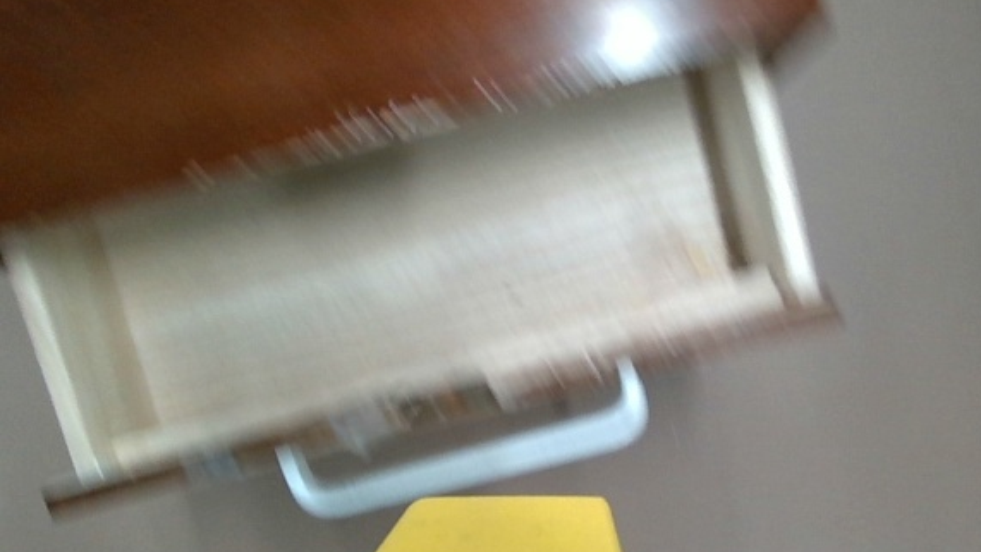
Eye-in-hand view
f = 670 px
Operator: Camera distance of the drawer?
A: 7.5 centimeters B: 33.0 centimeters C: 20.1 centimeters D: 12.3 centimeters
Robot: B
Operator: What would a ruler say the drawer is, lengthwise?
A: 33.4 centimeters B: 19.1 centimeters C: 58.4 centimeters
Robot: A
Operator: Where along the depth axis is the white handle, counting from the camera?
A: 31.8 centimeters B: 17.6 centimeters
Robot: A
